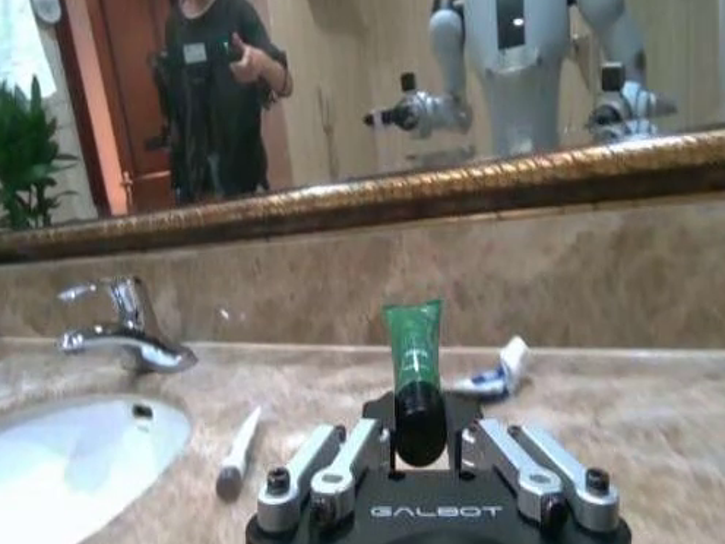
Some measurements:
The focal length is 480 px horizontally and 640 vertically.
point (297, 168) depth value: 229.4 centimetres
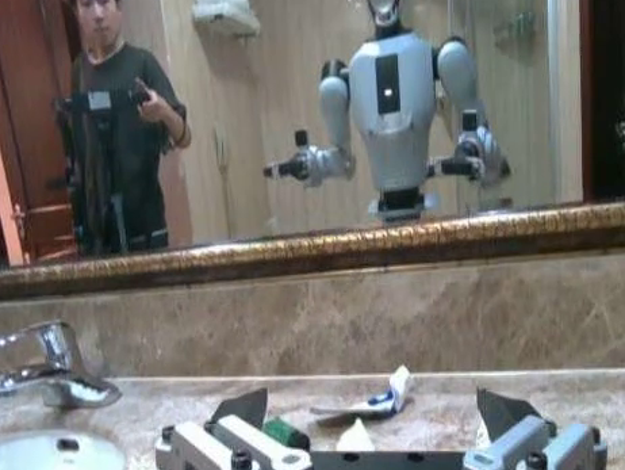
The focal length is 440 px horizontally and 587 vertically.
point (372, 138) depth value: 140.8 centimetres
